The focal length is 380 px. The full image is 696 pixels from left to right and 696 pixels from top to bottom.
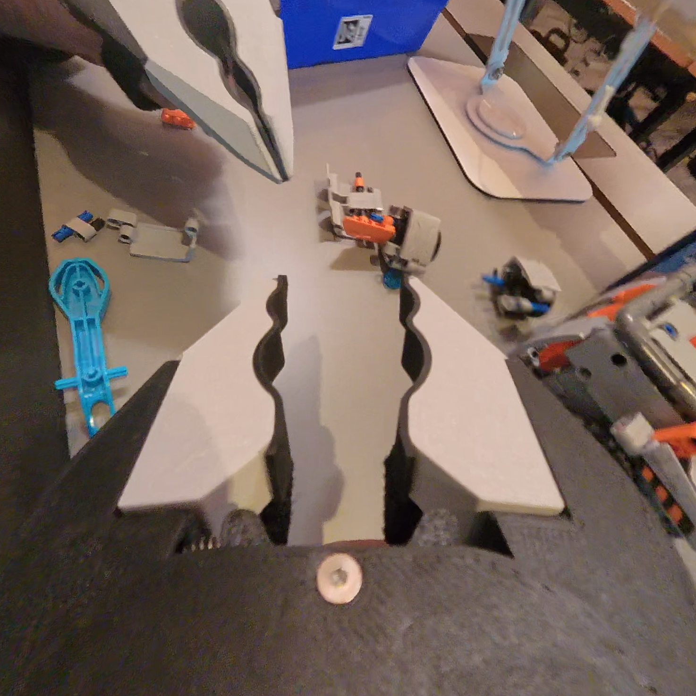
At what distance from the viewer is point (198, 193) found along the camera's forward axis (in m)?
0.25

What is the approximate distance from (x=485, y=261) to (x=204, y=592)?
312mm

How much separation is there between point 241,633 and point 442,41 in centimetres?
63.1

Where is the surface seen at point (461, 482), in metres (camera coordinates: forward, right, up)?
(0.068, 0.019, -0.023)

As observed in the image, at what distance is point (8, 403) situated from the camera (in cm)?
15.8

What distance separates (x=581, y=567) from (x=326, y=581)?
37 millimetres

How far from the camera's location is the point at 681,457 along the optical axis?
0.459ft

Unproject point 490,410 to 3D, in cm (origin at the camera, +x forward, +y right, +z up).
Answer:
(8.1, 3.0, -1.2)

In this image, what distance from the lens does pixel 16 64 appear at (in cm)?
23.6

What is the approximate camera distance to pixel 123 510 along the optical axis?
6.3 cm

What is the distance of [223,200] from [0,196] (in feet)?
0.39

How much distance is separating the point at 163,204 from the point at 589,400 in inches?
10.47

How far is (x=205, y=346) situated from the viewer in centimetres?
9.5

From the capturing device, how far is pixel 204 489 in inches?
2.59

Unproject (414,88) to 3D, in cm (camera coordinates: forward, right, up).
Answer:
(40.0, 7.4, 29.1)

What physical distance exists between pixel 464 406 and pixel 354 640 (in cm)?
4.7

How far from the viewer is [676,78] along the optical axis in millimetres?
1389

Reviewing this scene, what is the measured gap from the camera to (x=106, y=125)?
0.25 metres
